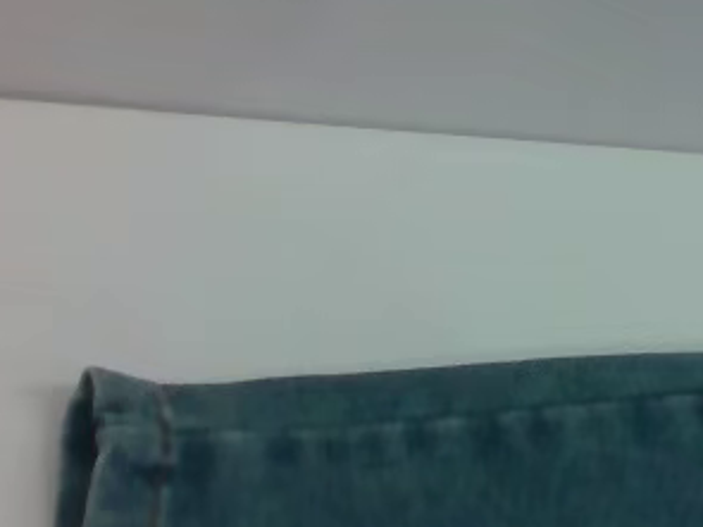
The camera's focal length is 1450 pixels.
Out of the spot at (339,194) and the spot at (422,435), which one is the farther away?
spot at (339,194)

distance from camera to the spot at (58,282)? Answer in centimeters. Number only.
38.8

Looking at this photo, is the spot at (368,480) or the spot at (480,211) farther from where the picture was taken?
spot at (480,211)

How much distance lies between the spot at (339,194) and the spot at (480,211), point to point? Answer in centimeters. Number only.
4.3

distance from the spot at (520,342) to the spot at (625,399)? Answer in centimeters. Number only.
3.4

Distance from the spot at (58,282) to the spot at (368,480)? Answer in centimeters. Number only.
9.7

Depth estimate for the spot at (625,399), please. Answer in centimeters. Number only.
39.4

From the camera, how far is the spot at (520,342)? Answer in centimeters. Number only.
40.5

